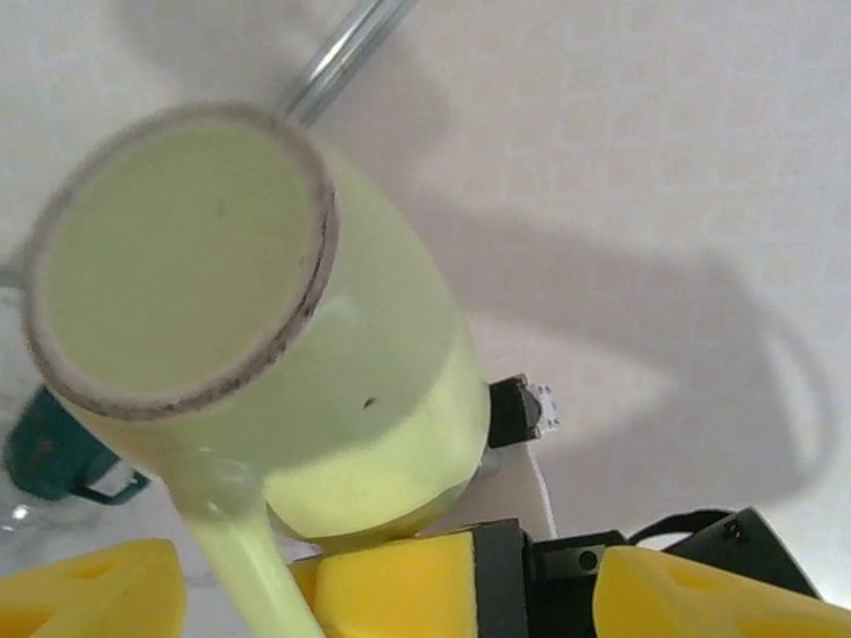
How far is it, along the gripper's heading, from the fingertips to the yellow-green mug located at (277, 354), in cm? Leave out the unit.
1.0
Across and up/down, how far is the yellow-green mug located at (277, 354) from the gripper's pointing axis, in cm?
1.6 left / 3.3 up
